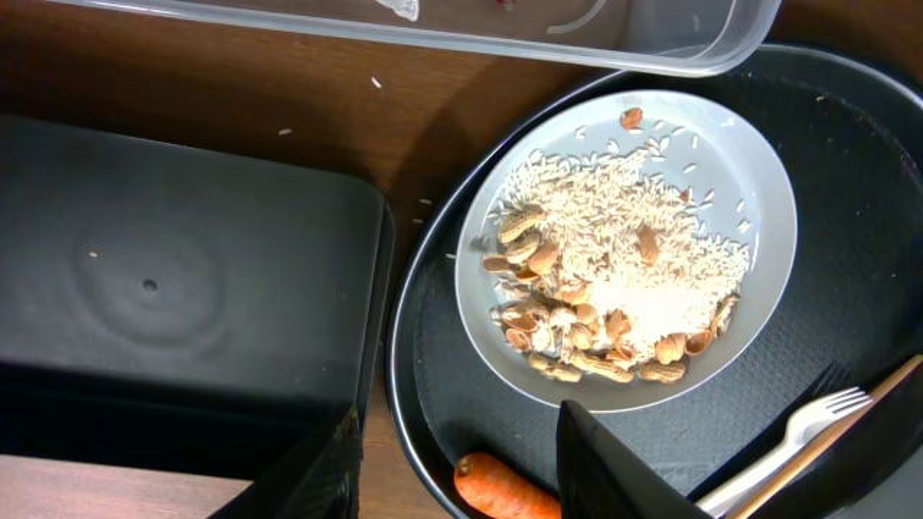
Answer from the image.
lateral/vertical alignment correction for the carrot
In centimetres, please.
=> right: 1.9 cm and down: 18.8 cm
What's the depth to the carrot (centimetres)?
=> 29.6 cm
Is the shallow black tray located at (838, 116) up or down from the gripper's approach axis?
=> up
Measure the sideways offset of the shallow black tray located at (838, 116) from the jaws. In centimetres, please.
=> right: 20.3 cm
